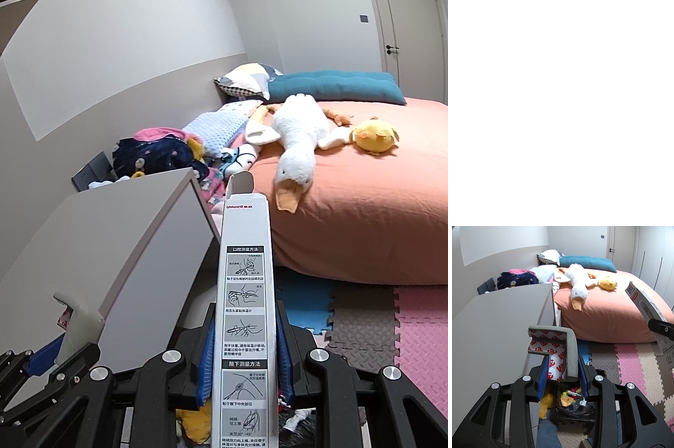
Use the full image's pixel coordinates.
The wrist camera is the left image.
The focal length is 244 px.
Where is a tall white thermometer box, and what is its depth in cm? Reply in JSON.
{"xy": [246, 340], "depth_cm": 9.5}
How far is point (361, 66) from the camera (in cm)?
190.0
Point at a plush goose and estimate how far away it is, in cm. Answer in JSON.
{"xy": [297, 141], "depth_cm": 85.1}
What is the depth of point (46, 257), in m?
0.386
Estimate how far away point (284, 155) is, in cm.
80.6
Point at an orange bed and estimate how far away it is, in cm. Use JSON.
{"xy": [404, 205], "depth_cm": 67.7}
